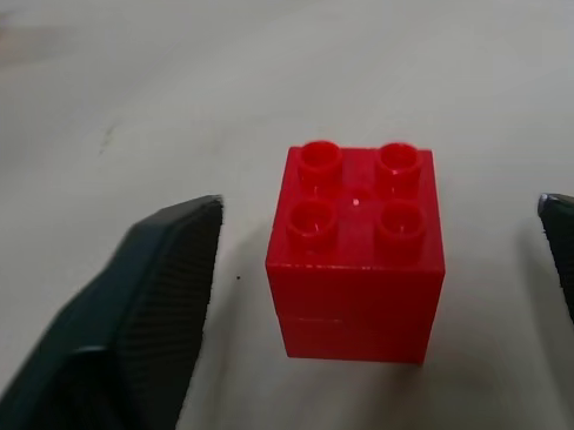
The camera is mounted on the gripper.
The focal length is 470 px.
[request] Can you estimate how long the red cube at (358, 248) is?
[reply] Approx. 4.6 centimetres
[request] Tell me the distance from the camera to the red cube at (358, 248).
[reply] Approx. 8.3 centimetres
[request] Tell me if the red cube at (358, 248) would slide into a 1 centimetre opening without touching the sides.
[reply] No
